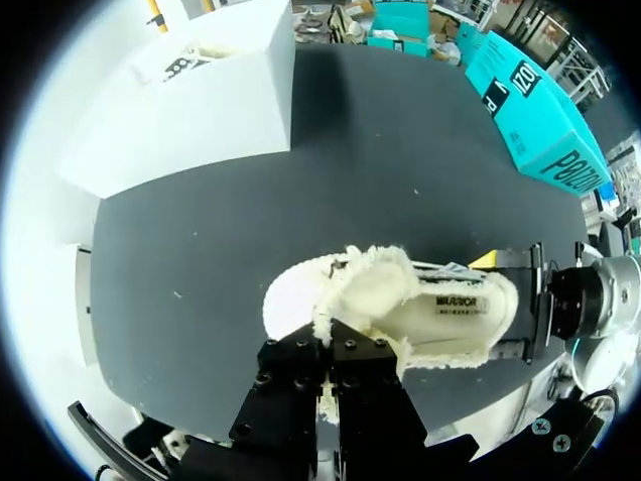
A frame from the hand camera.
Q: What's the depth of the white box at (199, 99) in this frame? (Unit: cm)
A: 12.8 cm
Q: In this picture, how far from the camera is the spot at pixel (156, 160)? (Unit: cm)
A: 19.3 cm
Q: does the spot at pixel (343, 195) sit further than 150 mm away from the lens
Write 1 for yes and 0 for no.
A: 1
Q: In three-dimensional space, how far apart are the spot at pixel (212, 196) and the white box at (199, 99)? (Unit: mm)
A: 130 mm
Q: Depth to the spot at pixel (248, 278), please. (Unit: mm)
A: 214 mm
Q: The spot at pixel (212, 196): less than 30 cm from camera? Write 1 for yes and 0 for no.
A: 1
